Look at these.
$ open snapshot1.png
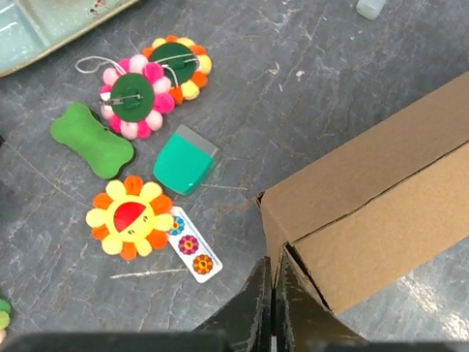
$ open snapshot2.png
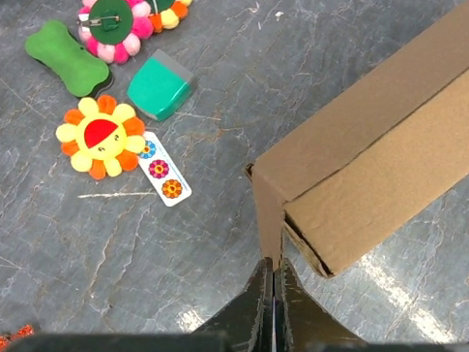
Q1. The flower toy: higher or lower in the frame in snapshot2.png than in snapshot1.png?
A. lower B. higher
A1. B

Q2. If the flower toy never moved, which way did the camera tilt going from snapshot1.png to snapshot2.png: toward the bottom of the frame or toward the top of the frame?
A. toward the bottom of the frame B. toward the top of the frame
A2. A

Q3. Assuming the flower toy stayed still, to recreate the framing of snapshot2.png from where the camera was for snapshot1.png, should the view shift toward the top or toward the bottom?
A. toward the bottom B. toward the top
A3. A

